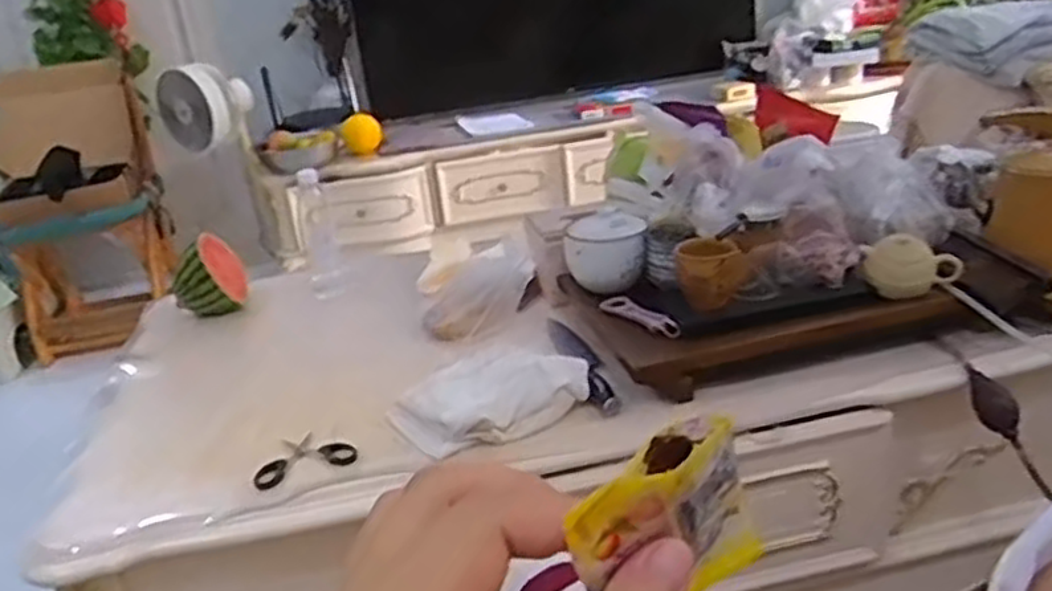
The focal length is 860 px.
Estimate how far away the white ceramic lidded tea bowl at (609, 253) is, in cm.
125.6
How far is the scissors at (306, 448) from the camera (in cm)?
103.6
